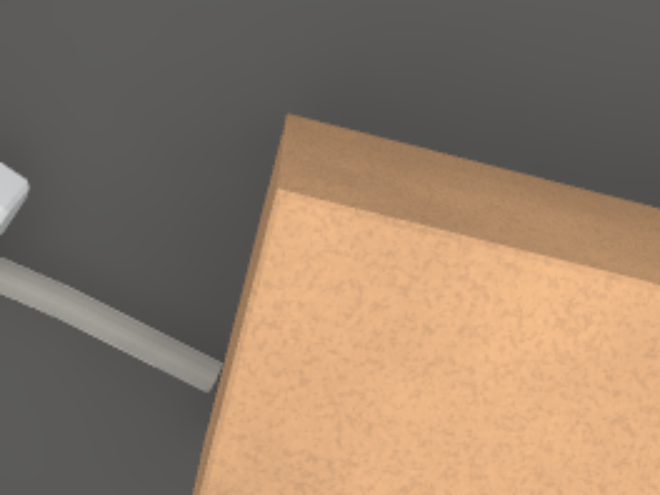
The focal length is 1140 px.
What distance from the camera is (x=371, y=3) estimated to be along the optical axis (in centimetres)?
21.3

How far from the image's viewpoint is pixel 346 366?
149 millimetres

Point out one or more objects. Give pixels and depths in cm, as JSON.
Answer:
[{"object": "box", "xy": [546, 431], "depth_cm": 15.2}]

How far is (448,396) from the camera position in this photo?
150 mm

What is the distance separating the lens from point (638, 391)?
0.494ft

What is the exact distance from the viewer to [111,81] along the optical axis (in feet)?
0.708
